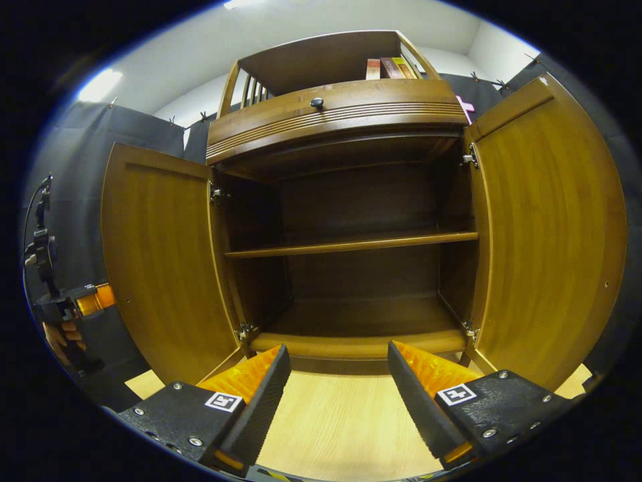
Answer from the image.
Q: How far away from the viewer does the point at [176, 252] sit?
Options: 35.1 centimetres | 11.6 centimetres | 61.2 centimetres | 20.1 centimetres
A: 35.1 centimetres
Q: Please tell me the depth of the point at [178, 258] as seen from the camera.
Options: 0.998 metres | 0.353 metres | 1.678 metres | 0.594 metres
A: 0.353 metres
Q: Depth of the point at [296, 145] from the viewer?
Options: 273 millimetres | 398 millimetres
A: 398 millimetres
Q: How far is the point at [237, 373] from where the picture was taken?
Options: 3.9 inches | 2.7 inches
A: 3.9 inches
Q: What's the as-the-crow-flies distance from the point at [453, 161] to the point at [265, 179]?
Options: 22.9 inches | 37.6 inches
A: 22.9 inches
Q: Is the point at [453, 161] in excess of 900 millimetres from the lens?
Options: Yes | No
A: No
